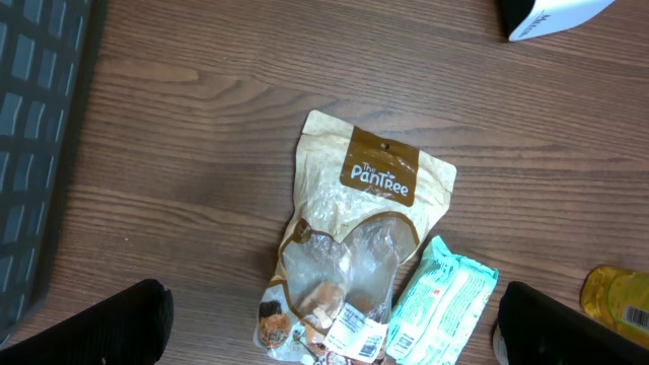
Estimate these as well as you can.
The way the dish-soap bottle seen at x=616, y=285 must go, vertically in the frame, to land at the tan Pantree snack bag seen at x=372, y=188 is up.
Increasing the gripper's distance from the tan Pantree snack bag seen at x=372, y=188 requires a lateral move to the left.
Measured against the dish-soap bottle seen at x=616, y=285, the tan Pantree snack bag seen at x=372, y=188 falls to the left in the image.
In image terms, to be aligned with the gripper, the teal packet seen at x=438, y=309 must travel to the left.
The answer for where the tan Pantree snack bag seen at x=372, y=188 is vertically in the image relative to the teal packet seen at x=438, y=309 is up.
